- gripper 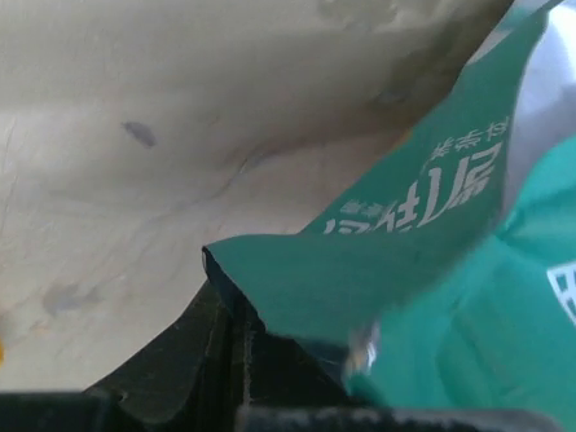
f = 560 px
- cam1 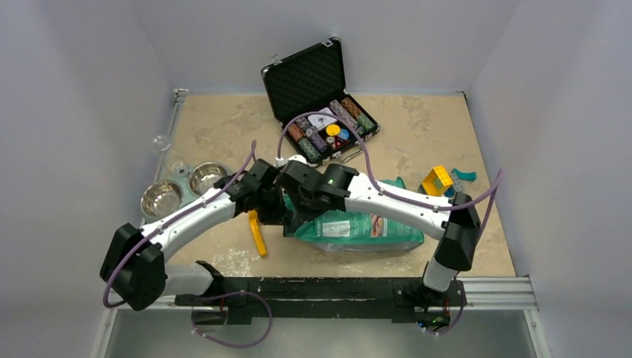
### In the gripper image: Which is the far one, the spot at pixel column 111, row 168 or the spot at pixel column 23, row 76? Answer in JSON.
{"answer": "spot at pixel column 111, row 168"}

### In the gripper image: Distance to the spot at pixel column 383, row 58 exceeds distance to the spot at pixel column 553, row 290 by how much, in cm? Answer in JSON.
{"answer_cm": 13}

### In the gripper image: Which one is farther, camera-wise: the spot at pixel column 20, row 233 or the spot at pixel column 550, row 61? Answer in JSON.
{"answer": "spot at pixel column 20, row 233"}

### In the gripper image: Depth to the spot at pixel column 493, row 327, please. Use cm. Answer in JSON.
{"answer_cm": 10}

